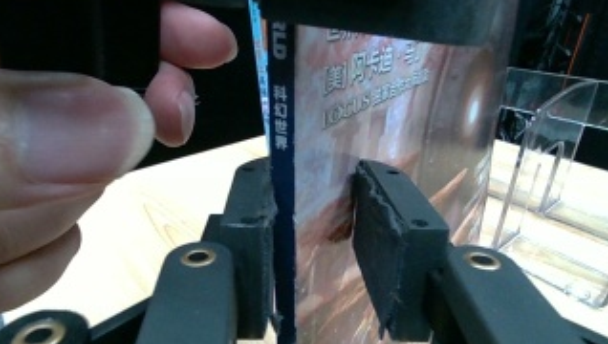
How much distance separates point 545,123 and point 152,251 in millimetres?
327

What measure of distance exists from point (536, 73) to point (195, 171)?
1.223 ft

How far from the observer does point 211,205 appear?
418 mm

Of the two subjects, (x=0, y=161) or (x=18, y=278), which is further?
(x=18, y=278)

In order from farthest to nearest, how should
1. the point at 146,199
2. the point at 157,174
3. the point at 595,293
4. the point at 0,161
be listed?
the point at 157,174, the point at 146,199, the point at 595,293, the point at 0,161

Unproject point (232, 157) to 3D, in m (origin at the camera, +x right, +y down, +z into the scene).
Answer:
(-0.092, -0.018, 0.528)

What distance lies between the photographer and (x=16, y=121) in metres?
0.06

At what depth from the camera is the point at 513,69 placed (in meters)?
0.43

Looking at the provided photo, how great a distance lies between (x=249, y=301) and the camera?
7.4 cm

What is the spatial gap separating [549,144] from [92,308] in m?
0.37

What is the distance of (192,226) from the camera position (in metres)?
0.38

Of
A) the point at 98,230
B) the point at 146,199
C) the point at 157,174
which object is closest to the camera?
the point at 98,230

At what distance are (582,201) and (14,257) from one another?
49.4 cm

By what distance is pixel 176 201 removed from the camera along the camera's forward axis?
1.394 ft

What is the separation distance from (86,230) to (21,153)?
353mm

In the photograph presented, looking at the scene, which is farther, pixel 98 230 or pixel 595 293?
pixel 98 230

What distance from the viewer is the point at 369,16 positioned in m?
0.06

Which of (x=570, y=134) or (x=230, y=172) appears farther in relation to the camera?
(x=230, y=172)

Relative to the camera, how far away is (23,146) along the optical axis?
6.1cm

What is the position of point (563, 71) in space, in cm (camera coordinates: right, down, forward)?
(110.2, -42.8, 183.3)

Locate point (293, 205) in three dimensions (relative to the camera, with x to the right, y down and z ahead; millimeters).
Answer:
(-2, 7, 83)

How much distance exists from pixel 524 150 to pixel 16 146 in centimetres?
31.7

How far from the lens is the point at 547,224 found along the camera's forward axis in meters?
0.40
